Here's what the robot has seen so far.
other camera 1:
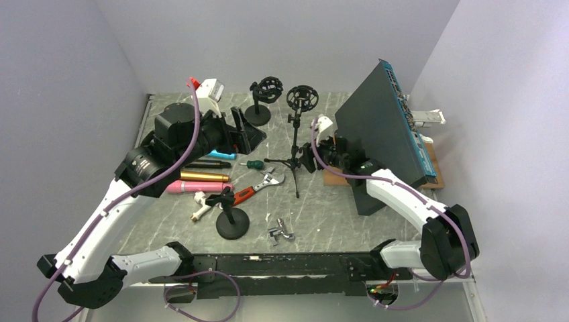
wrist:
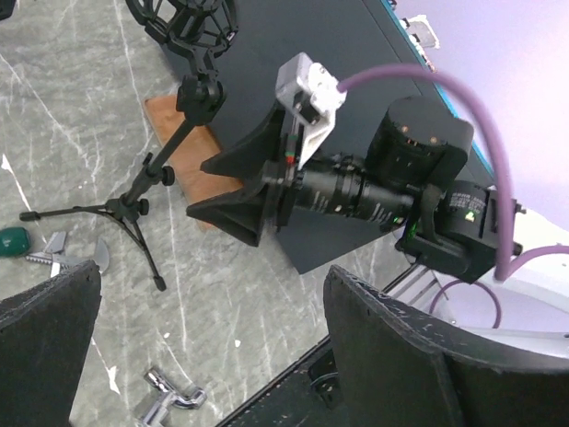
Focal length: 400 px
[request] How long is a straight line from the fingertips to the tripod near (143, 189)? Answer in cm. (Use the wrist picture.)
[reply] 33.7 cm.
